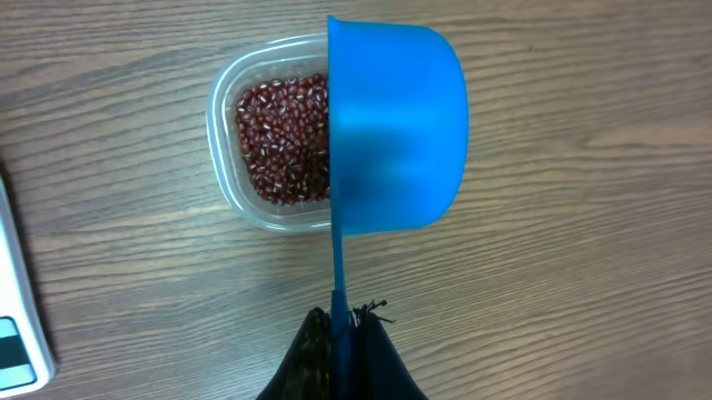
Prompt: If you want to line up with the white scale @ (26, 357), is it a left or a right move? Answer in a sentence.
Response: The side of the gripper that the white scale is on is the left.

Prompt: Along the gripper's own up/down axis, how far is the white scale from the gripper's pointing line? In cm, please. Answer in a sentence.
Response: Seen from the wrist camera, the white scale sits off the gripper axis vertically, at 13.5 centimetres down.

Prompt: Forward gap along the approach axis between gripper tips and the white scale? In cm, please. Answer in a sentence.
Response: Along where the gripper points, the separation between its tips and the white scale is 10.9 centimetres.

